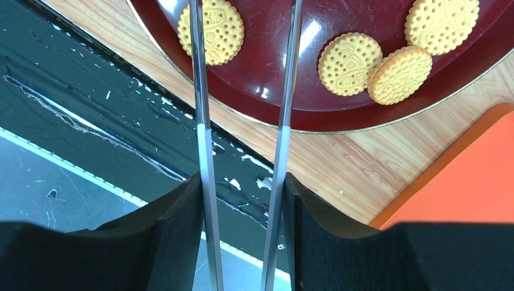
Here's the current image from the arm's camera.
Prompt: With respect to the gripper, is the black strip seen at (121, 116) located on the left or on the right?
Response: Left.

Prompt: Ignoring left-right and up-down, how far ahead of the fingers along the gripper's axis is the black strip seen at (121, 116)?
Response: 92 mm.

